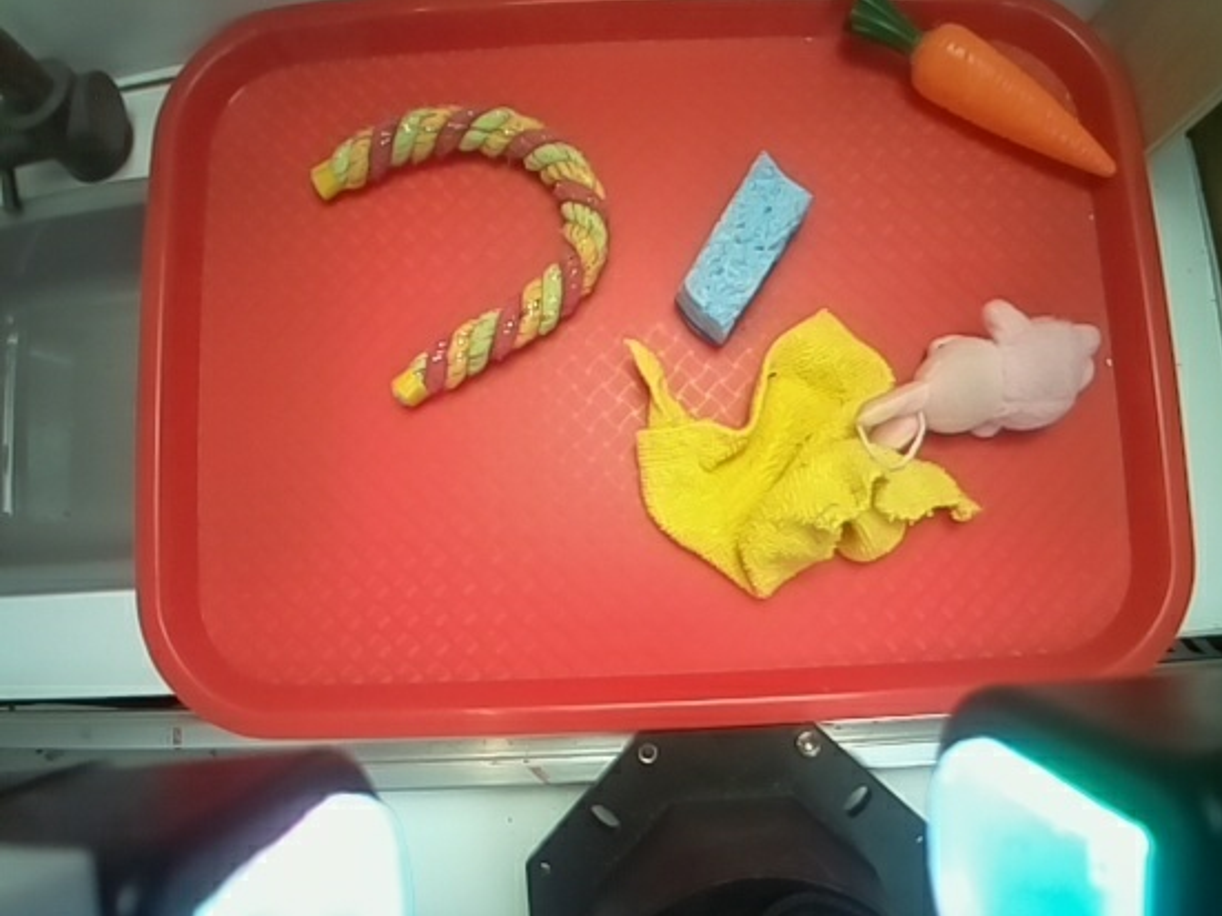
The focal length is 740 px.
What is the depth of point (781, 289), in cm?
29.8
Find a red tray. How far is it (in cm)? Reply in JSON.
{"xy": [442, 637], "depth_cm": 28.6}
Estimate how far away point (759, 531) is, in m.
0.257
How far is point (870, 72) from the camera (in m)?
0.306
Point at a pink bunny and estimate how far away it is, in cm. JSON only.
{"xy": [1012, 373], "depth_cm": 26.7}
